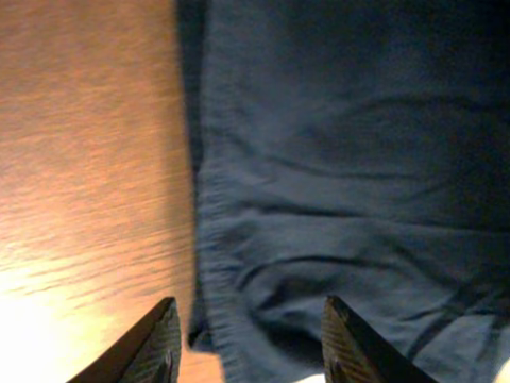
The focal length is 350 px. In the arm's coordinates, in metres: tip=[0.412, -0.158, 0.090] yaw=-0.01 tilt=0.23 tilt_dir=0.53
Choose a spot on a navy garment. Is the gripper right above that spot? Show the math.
Navy garment: pixel (391, 129)
Where the gripper would land: (217, 196)
Gap right in the image ≈ 0.097 m
Gap up in the image ≈ 0.034 m
Image right, in the arm's axes = (cos(yaw), sin(yaw)) = (cos(-0.01), sin(-0.01)) = (1.000, -0.010)
Image up, in the arm's axes = (-sin(yaw), cos(yaw)) = (0.010, 1.000)
Move = gap right × image right + gap up × image up = 0.097 × (1.000, -0.010) + 0.034 × (0.010, 1.000) = (0.097, 0.033) m
Target = tip + move = (0.412, -0.158) + (0.097, 0.033) = (0.509, -0.125) m
Distance to move = √(0.097² + 0.033²) = 0.102 m
Lined up (within 0.02 m)? 0.102 ≥ 0.02, so no
